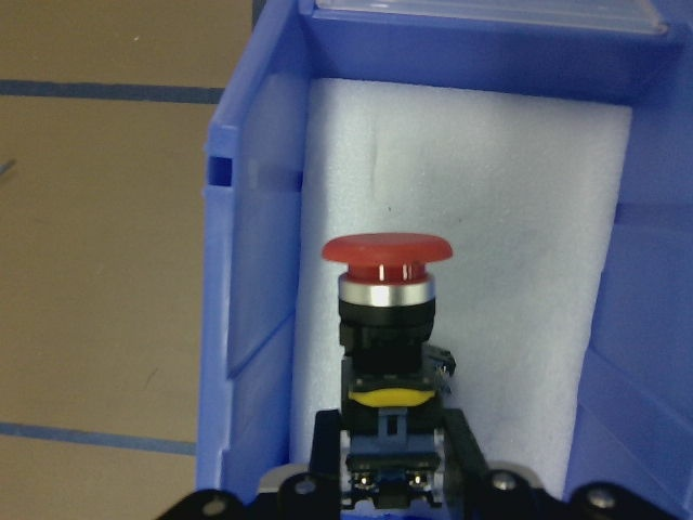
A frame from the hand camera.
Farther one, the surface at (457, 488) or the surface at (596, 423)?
The surface at (596, 423) is more distant.
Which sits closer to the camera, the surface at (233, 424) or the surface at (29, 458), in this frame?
Looks like the surface at (233, 424).
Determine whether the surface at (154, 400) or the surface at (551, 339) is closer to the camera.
The surface at (551, 339), by the look of it.
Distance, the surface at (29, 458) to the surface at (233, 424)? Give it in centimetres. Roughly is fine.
Around 25cm, point to point.
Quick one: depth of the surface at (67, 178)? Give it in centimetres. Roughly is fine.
Close to 33cm.
